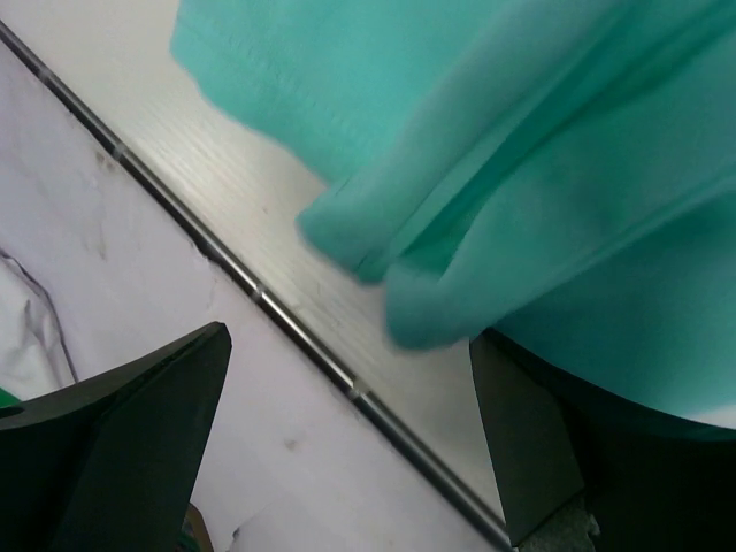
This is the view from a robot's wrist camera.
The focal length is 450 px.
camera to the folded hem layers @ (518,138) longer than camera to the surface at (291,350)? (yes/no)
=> no
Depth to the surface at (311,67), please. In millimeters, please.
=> The depth is 137mm.
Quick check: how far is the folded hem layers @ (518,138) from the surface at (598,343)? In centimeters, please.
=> approx 6.6cm
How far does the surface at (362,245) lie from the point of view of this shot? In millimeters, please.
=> Roughly 132mm from the viewpoint.
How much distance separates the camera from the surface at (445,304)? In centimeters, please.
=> I'd estimate 12.9cm.
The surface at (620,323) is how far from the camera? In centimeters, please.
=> 12.7cm.
